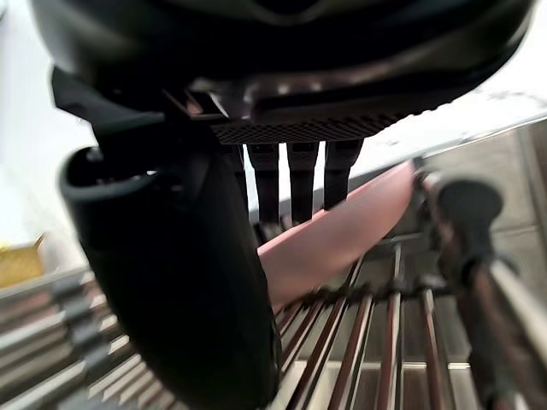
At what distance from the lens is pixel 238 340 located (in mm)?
67

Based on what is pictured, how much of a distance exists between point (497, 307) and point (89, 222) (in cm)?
9.9

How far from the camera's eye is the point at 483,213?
0.096 metres

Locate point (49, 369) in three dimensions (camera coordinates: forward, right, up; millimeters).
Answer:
(135, -125, -87)

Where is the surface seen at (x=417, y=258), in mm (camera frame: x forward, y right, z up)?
(171, 92, -33)

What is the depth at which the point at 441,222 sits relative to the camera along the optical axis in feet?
0.340

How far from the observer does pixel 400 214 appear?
0.138 metres

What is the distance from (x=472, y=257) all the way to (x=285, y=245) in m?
0.069

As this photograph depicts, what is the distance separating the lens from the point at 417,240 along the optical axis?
174mm

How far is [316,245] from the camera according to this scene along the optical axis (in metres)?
0.119

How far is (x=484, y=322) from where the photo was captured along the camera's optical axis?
71 mm

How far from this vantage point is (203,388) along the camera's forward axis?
65 mm

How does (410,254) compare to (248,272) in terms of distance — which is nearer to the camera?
(248,272)

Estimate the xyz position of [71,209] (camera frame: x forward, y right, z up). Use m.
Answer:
(0.048, -0.040, 0.000)

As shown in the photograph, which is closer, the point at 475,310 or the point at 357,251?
the point at 475,310

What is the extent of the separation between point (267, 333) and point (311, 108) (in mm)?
64

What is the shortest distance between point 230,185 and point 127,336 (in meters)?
0.043

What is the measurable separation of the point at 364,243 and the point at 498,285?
0.061 metres

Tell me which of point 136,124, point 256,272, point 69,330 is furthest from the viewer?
point 69,330

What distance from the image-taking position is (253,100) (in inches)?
2.23

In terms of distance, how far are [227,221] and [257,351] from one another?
40 millimetres

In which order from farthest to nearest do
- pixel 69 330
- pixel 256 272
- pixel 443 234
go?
pixel 69 330 → pixel 443 234 → pixel 256 272
